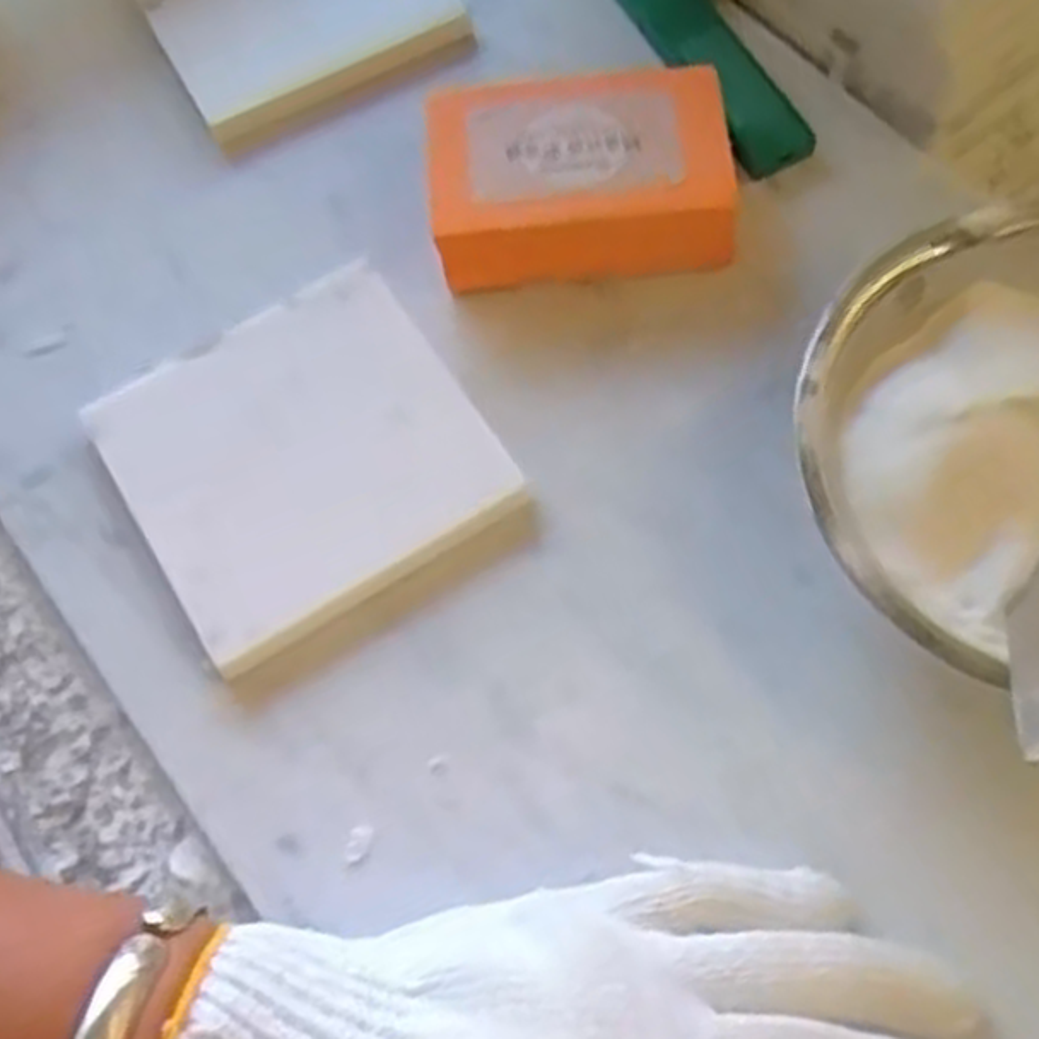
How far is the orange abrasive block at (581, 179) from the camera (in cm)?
42.3
